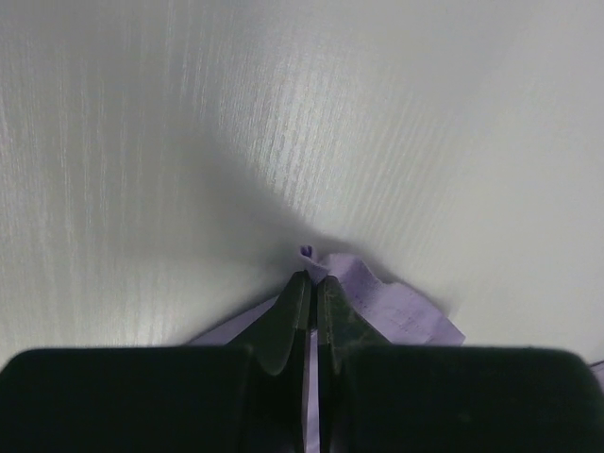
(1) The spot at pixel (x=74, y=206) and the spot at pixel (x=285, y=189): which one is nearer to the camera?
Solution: The spot at pixel (x=74, y=206).
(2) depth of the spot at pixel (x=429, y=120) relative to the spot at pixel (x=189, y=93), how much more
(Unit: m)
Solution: 0.032 m.
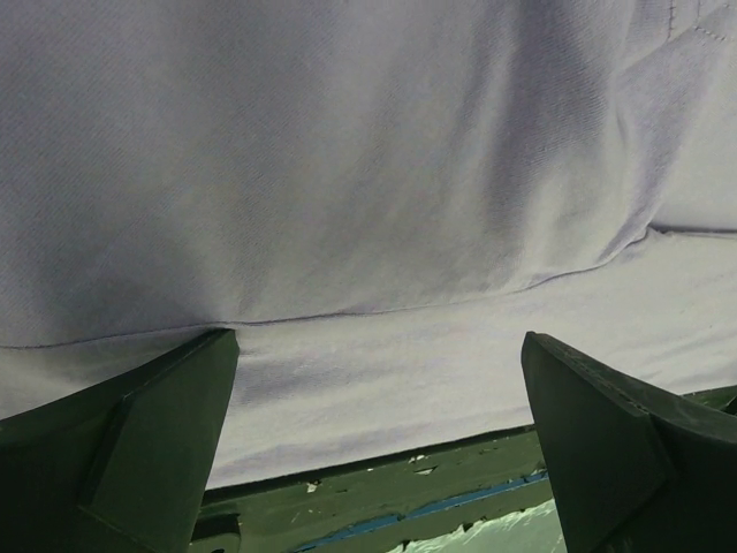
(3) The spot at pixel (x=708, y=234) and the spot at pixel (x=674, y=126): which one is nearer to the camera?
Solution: The spot at pixel (x=674, y=126).
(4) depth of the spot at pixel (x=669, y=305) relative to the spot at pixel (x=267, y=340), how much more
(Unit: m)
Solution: 0.088 m.
